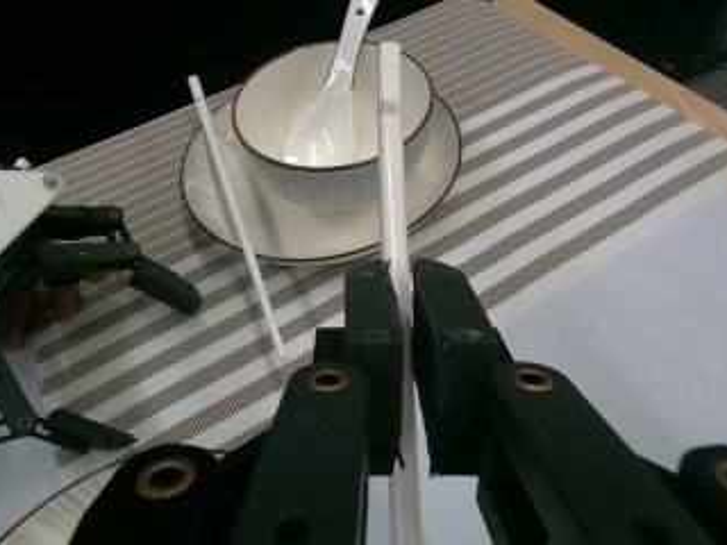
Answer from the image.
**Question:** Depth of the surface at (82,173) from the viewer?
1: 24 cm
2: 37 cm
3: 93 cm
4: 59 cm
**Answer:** 2

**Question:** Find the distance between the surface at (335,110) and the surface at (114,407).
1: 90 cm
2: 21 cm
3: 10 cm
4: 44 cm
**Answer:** 2

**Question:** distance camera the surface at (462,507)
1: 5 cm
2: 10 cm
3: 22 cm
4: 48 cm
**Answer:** 3

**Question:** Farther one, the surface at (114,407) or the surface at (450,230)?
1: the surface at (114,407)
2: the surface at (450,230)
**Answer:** 2

